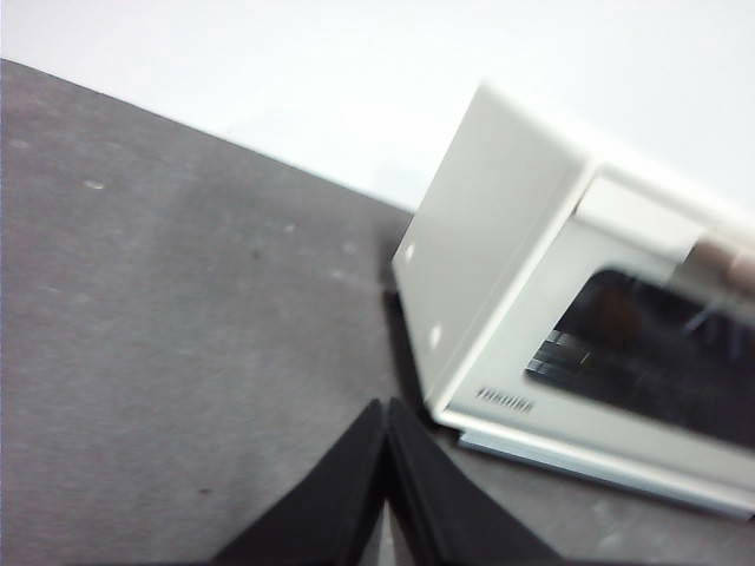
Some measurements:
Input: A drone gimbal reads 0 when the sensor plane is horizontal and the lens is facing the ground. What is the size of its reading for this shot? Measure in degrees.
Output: 65°
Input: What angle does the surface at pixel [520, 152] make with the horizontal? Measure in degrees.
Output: 89°
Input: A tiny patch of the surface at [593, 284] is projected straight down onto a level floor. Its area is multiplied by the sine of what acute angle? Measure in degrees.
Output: 1°
